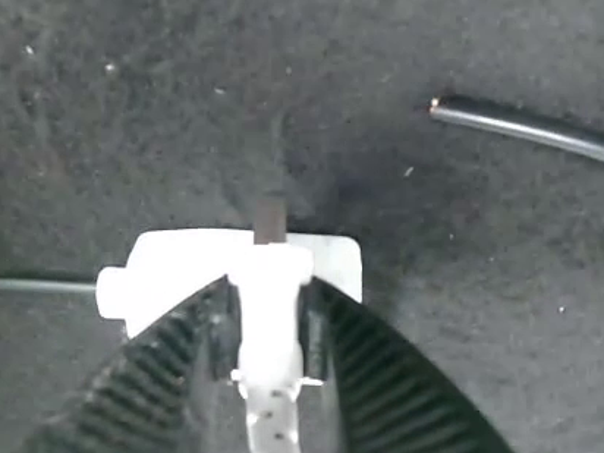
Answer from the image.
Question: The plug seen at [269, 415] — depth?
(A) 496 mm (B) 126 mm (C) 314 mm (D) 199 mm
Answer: (B)

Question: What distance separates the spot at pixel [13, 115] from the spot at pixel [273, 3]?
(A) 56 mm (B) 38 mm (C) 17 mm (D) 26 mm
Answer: (A)

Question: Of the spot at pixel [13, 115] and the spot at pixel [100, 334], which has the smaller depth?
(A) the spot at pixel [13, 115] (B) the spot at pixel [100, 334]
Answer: (A)

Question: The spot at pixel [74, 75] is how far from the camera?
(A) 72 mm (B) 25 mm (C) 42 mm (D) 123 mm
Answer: (D)

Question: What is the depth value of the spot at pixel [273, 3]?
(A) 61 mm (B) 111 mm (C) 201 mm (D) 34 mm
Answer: (B)

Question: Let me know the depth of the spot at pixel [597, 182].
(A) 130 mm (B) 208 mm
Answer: (A)

